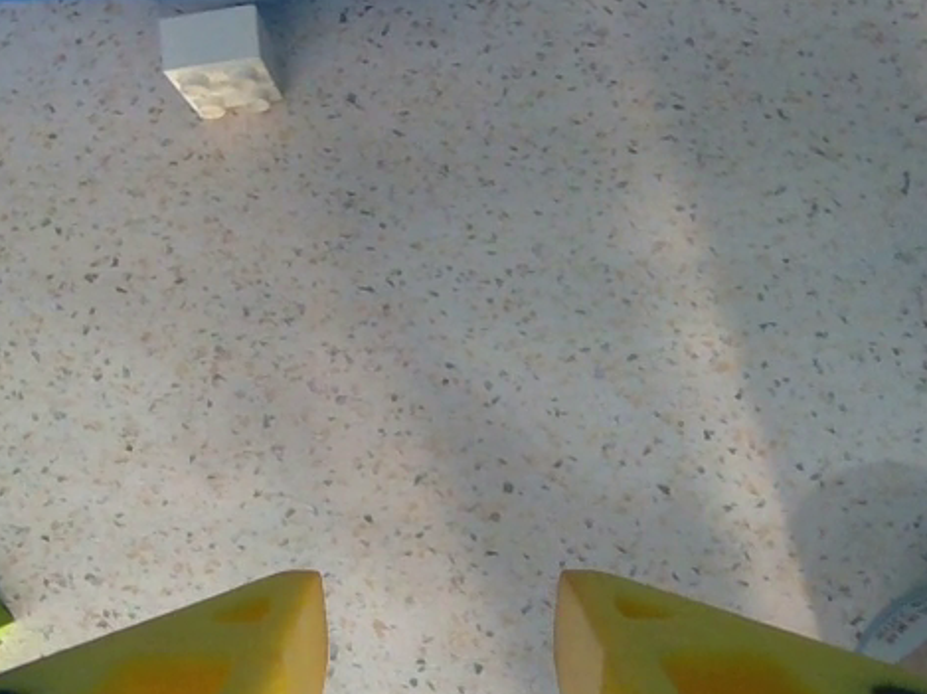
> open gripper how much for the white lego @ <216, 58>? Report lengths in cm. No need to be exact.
Approx. 3 centimetres.
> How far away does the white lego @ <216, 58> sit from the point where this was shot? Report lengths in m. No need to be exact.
Approx. 0.24 metres.
